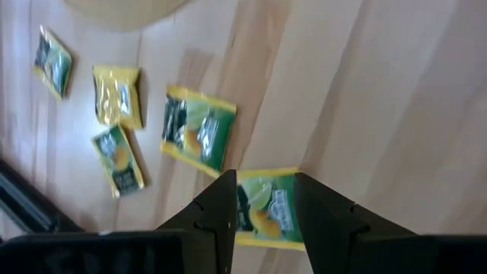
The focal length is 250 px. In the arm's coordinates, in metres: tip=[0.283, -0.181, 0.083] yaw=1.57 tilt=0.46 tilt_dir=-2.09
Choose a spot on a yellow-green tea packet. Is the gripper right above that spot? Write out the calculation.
Yellow-green tea packet: at (110, 141)
Spot straight below the gripper: (304, 150)
Offset right in the picture ≈ -0.227 m
Offset up in the picture ≈ -0.005 m, ignoring height (the point only appears above the landing spot because of the viewpoint)
Picture right, in the arm's axes = (cos(yaw), sin(yaw)) = (cos(1.57), sin(1.57)) = (0.001, 1.000)
Picture up, in the arm's axes = (-sin(yaw), cos(yaw)) = (-1.000, 0.001)
Move = offset right × picture right + offset up × picture up = -0.227 × (0.001, 1.000) + (-0.005) × (-1.000, 0.001) = (0.005, -0.227) m
Goal = tip + move = (0.283, -0.181) + (0.005, -0.227) = (0.288, -0.408) m
Distance to move = √(0.005² + (-0.227)²) = 0.227 m
Lined up (within 0.02 m)? 0.227 ≥ 0.02, so no
